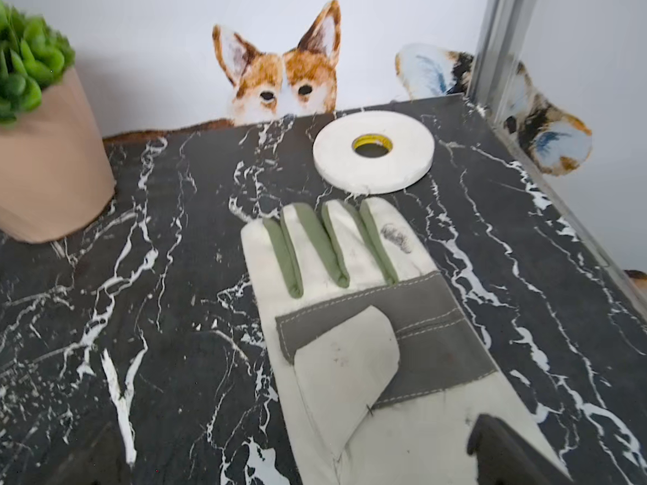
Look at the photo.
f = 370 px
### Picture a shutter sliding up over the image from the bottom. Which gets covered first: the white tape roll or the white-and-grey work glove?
the white-and-grey work glove

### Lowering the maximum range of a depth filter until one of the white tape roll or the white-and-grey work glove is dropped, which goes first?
the white tape roll

